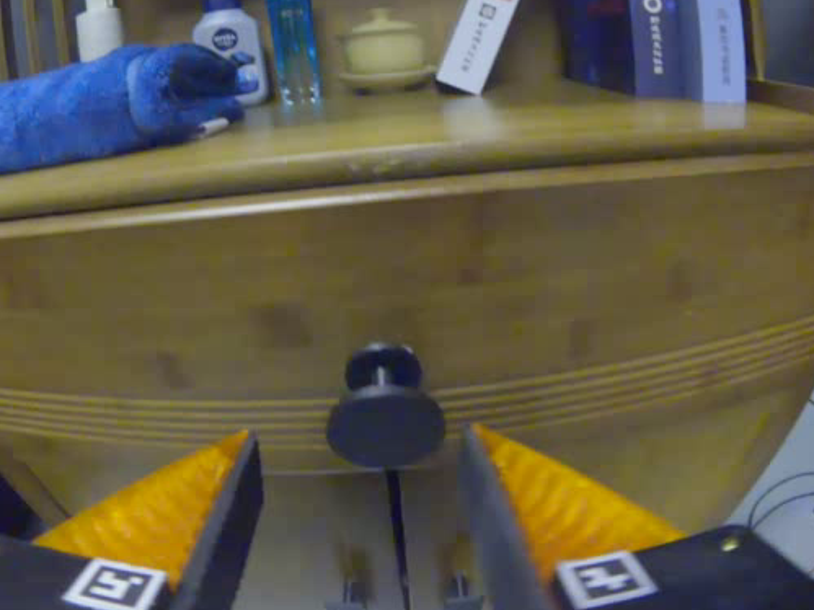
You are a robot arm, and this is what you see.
**Question:** need width of the round dark knob at (385, 431)
**Answer:** roughly 3.2 cm

**Question:** What distance separates the blue towel at (131, 100) from the round dark knob at (385, 431)?
**Answer:** roughly 21.0 cm

